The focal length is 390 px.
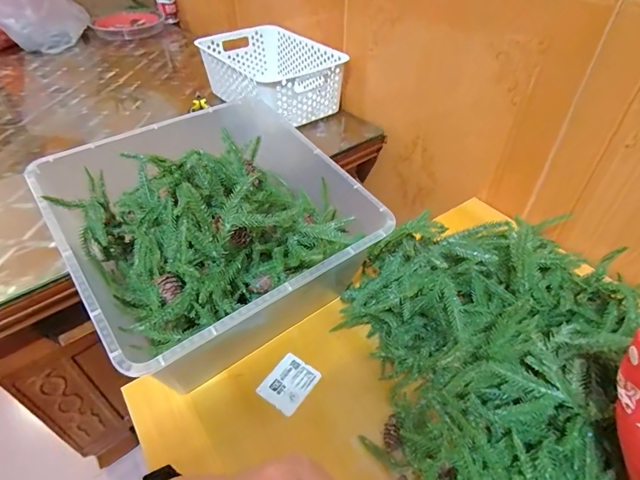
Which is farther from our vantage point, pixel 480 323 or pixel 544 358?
pixel 480 323

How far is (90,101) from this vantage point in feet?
3.16

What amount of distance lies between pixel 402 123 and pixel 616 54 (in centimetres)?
43.9

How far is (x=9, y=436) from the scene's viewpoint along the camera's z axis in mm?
1573

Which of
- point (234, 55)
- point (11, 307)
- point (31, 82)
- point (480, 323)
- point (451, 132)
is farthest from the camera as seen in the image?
point (31, 82)

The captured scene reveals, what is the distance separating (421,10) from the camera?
65.4 cm

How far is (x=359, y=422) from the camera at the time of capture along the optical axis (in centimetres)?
49.4

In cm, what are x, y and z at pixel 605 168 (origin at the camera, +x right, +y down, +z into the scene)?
(36.8, -9.2, 50.4)

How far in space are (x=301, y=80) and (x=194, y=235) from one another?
47.6 centimetres

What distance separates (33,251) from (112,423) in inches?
15.63

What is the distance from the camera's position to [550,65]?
0.51 meters

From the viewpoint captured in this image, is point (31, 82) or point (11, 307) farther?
point (31, 82)

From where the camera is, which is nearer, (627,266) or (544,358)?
(544,358)

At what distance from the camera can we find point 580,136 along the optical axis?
1.675 feet

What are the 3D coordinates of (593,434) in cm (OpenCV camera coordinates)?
(23.4, 16.6, 33.4)

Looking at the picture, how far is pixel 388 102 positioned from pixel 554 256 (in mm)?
522

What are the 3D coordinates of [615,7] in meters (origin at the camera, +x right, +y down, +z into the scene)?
(0.326, -0.256, 0.431)

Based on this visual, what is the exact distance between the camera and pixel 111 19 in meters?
1.48

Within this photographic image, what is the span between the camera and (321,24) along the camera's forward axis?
1.54m

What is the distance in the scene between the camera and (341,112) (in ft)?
2.85

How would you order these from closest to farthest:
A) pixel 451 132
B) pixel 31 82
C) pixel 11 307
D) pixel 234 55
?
1. pixel 11 307
2. pixel 451 132
3. pixel 234 55
4. pixel 31 82

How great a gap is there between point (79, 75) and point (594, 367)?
1.32m

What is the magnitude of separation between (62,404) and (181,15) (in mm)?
1421
